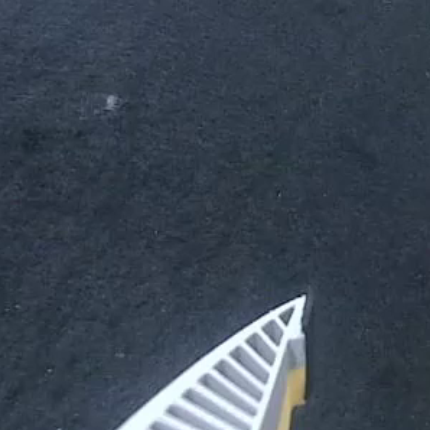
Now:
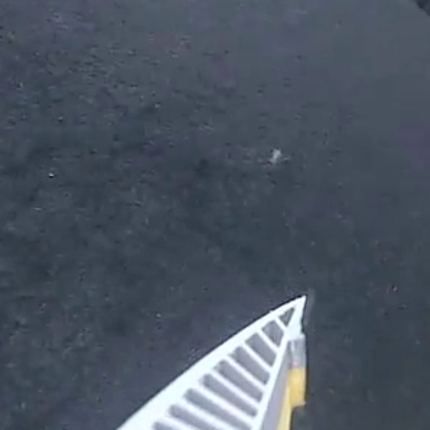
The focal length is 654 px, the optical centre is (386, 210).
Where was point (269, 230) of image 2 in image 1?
[122, 181]
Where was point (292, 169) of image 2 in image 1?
[135, 110]
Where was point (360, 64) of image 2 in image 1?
out of view
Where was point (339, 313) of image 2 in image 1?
[222, 241]
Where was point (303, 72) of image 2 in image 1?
[127, 2]
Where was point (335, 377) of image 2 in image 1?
[230, 305]
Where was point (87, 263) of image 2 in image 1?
out of view
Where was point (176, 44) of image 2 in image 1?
out of view
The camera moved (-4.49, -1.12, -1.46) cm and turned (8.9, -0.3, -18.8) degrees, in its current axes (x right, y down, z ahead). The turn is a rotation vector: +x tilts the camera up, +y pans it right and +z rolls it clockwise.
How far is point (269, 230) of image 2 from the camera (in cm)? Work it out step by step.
Match in image 1: (122, 181)
Lens distortion: small
With the camera's turn undone = (122, 181) rotated by (-8.9, 0.3, 18.8) degrees = (134, 198)
Parallax in x = 134 - 269 = -135 px
Pixels from centre = 134 - 386 = -252 px
Depth = (focal length · move right - pixels from centre · move ahead) / parallax = (654 · (-4.49) - (-252) · (-1.46)) / (-135) = (-2936.46 - 367.92) / (-135) = -3304.38 / (-135) = 24.5 cm
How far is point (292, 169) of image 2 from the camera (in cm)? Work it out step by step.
Match in image 1: (135, 110)
Lens distortion: small
With the camera's turn undone = (135, 110) rotated by (-8.9, 0.3, 18.8) degrees = (172, 138)
Parallax in x = 172 - 292 = -120 px
Pixels from centre = 172 - 386 = -214 px
Depth = (focal length · move right - pixels from centre · move ahead) / parallax = (654 · (-4.49) - (-214) · (-1.46)) / (-120) = (-2936.46 - 312.44) / (-120) = -3248.9 / (-120) = 27.1 cm
